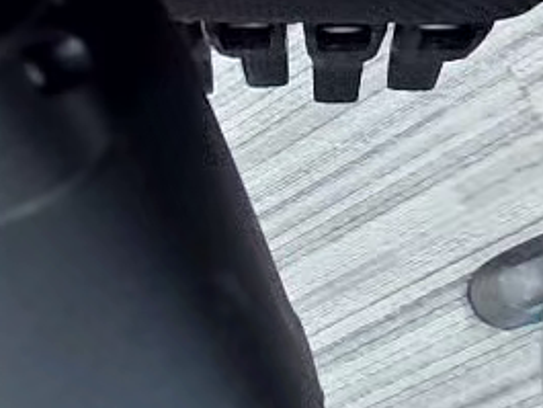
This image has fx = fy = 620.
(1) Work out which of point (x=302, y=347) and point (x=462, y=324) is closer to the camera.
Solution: point (x=302, y=347)
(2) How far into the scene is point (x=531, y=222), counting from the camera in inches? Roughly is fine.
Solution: around 22 inches
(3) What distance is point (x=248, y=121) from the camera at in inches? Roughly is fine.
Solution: around 26 inches
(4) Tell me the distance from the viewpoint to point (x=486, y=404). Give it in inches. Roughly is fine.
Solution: around 22 inches
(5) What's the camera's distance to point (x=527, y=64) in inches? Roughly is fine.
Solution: around 23 inches
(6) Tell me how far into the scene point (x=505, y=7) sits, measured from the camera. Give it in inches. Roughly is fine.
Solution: around 3 inches
